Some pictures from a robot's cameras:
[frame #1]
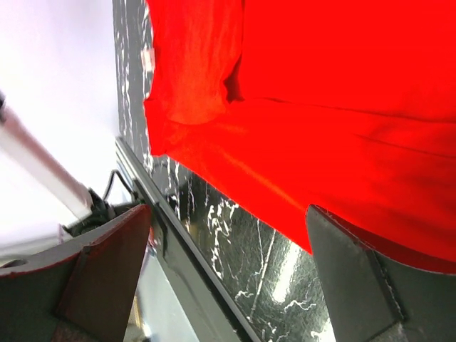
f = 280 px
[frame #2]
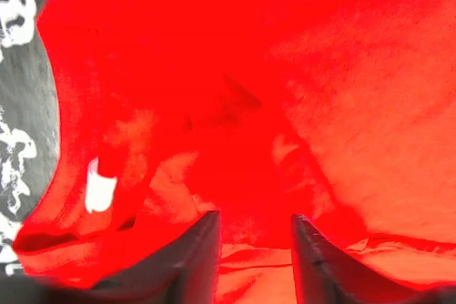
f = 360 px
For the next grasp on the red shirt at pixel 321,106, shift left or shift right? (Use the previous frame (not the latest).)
Right.
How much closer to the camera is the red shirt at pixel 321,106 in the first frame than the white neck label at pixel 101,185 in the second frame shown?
32 millimeters.
